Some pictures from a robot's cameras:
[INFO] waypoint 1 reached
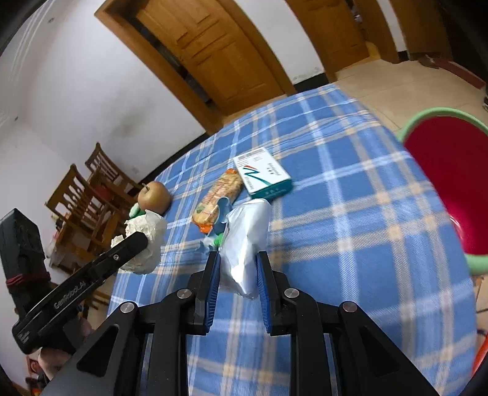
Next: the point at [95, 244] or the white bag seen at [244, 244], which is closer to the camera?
The white bag seen at [244, 244].

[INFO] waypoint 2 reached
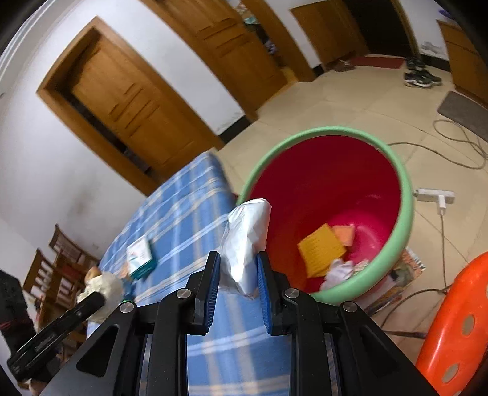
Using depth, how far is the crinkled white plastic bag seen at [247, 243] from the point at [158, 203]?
36.2 centimetres.

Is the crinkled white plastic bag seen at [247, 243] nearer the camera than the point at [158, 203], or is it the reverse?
The crinkled white plastic bag seen at [247, 243].

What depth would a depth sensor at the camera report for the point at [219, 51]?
156.1 centimetres.

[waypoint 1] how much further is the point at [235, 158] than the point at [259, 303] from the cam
11.2 centimetres.

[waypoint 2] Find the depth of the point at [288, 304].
7.0 centimetres.

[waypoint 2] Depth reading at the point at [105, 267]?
44.1 centimetres.

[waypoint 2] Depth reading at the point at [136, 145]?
192.3 centimetres.

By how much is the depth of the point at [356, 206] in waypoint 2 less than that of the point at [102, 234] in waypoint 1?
78.0 centimetres.

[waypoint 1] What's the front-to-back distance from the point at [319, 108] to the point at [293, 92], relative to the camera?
129.0 centimetres.

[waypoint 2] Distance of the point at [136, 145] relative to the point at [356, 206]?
225.8 centimetres.

